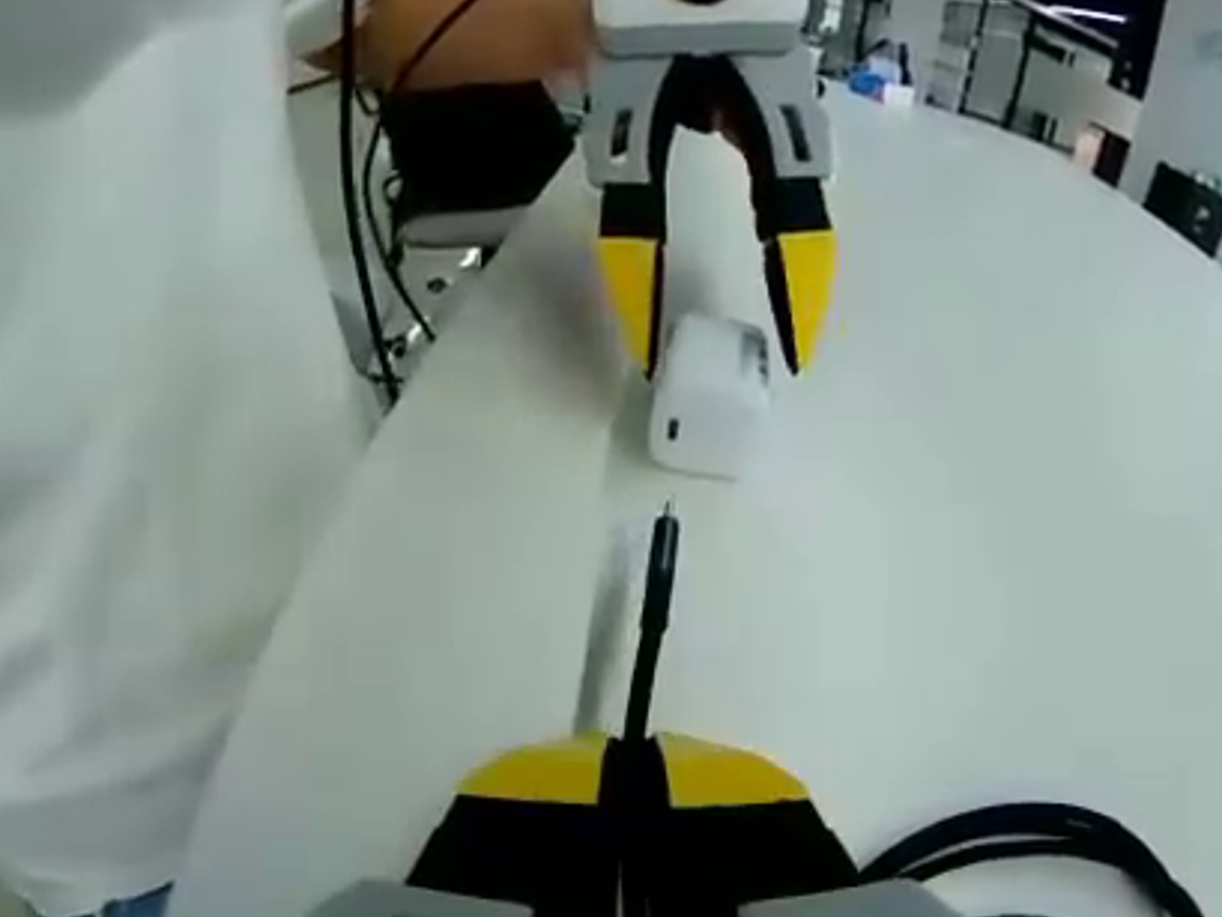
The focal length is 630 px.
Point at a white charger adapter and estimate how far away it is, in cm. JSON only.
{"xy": [718, 368], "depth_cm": 19.5}
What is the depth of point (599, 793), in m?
0.090
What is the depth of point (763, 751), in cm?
13.7
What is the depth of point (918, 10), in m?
4.063
